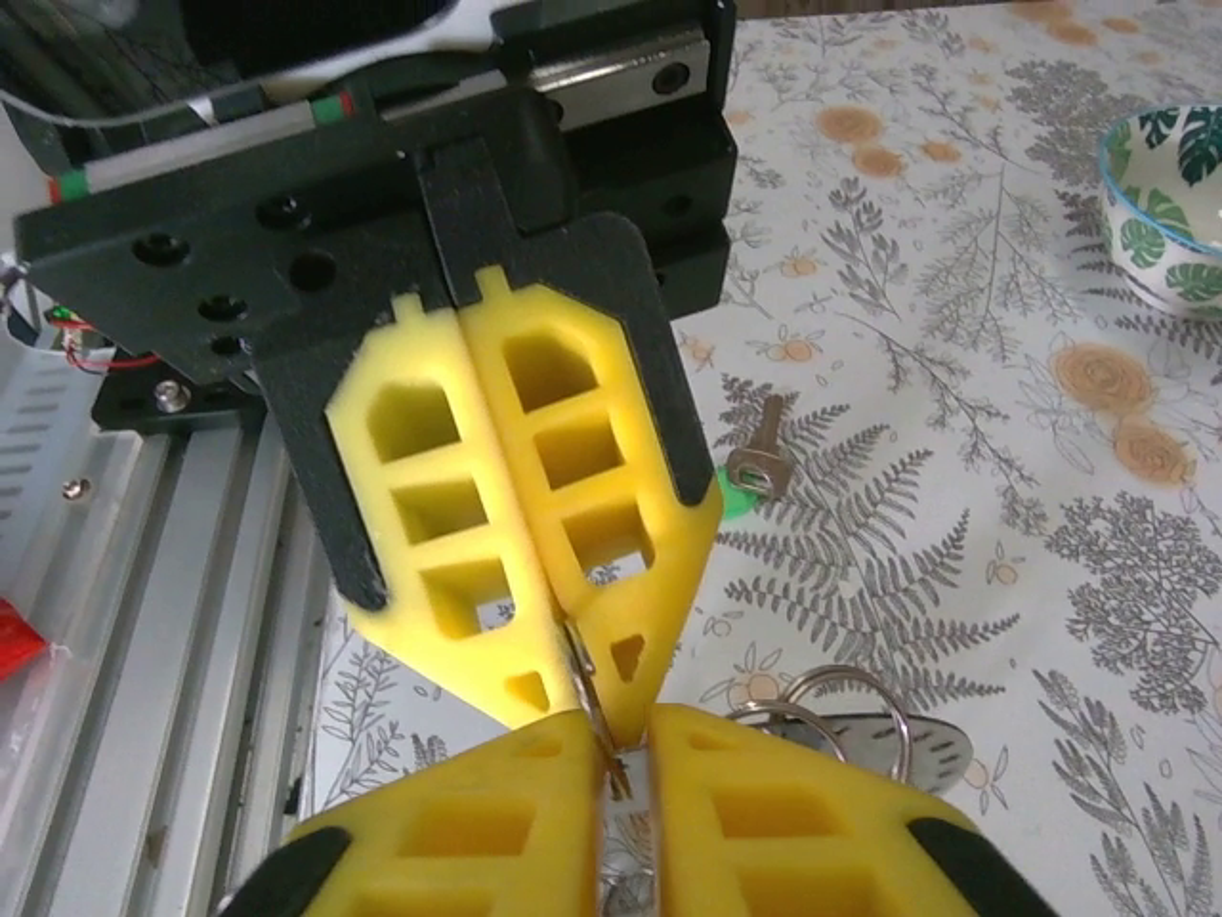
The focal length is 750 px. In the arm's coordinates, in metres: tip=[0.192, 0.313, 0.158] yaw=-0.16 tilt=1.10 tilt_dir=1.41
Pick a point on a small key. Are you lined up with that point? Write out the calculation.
Small key: at (758, 444)
Where the gripper would land if it went straight down: (622, 901)
Offset right in the image ~ 0.058 m
Offset up in the image ~ 0.158 m
Image right, in the arm's axes = (cos(yaw), sin(yaw)) = (cos(-0.16), sin(-0.16)) = (0.987, -0.159)
Image up, in the arm's axes = (-sin(yaw), cos(yaw)) = (0.159, 0.987)
Move = offset right * image right + offset up * image up = 0.058 * (0.987, -0.159) + 0.158 * (0.159, 0.987) = (0.082, 0.147) m
Target = tip + move = (0.192, 0.313) + (0.082, 0.147) = (0.274, 0.460) m
Length of the move = sqrt(0.082**2 + 0.147**2) = 0.168 m
Lined up (within 0.02 m)? 0.168 >= 0.02, so no
